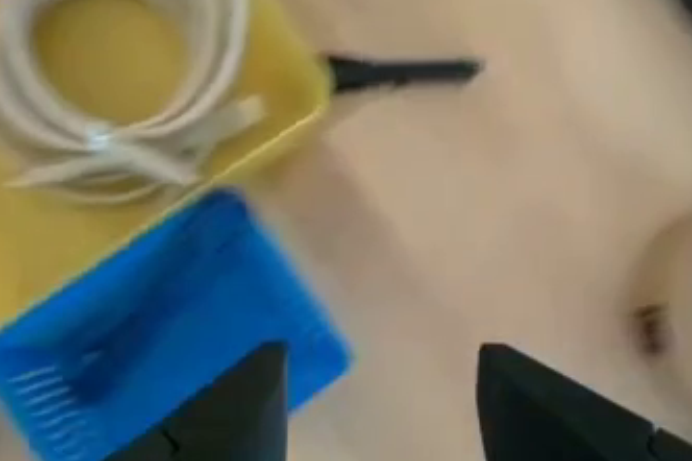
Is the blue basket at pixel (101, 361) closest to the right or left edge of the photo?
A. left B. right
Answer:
A
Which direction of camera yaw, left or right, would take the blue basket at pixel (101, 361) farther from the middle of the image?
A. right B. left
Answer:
A
